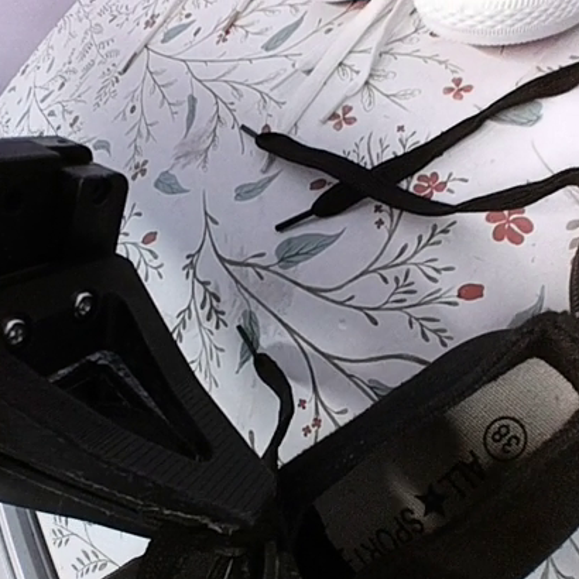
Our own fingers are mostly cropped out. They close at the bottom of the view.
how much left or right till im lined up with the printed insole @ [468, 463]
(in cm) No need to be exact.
right: 6
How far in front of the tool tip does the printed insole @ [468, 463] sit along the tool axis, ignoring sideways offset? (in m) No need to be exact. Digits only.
0.03
